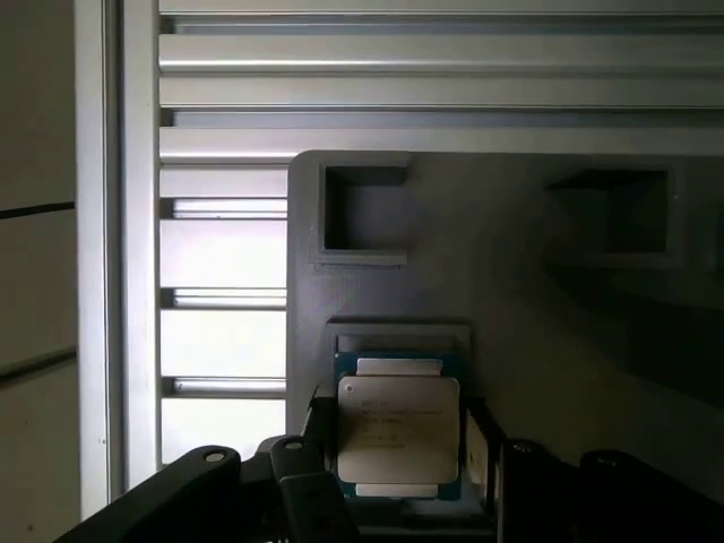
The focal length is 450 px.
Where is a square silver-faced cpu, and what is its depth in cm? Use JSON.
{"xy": [398, 434], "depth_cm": 15.5}
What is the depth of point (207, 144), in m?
0.19
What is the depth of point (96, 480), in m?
0.20
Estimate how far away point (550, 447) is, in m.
0.19
